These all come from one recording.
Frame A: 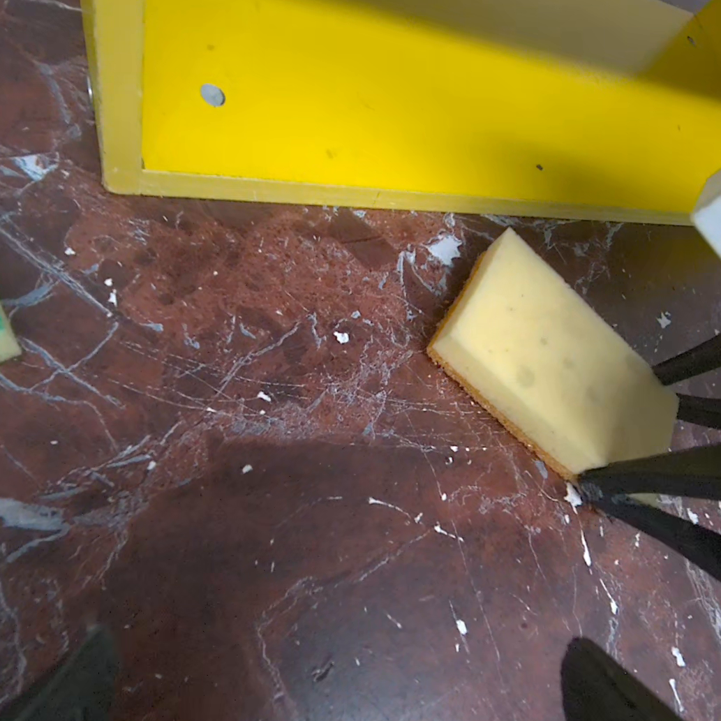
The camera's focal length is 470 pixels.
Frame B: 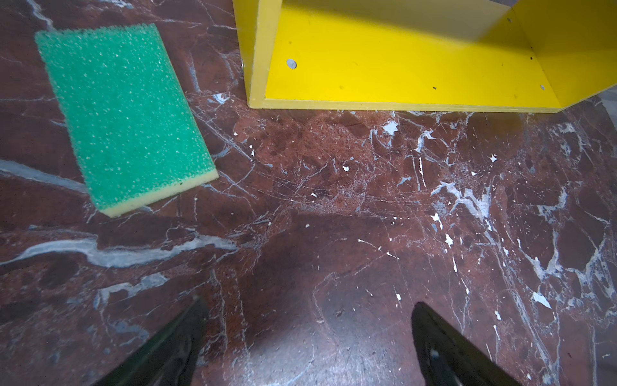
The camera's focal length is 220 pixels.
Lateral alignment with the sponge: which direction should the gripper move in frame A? Right
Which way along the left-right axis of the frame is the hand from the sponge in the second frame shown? Right
